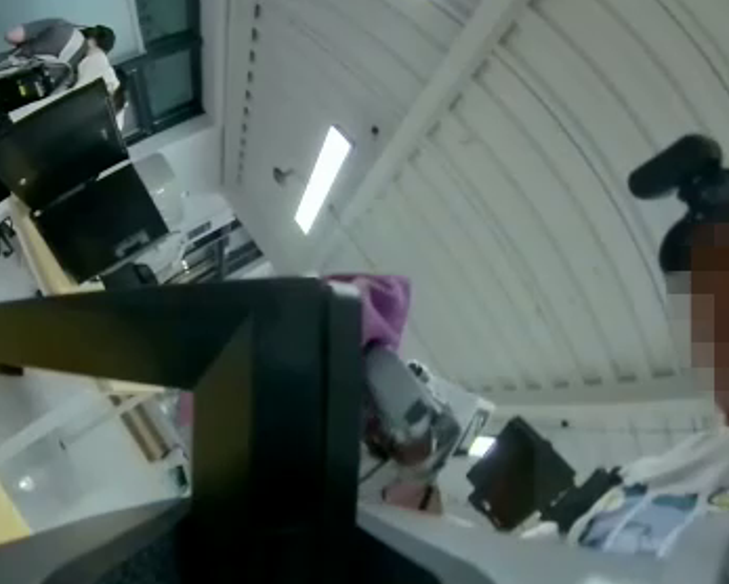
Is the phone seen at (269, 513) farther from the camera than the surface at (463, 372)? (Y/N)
N.
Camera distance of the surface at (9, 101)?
Roughly 78.1 centimetres.
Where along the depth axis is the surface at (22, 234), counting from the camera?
Roughly 71.1 centimetres.
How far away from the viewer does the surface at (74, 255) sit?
Roughly 88.2 centimetres.
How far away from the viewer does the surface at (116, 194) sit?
Roughly 96.8 centimetres.
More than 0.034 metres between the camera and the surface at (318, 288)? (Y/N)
Y.
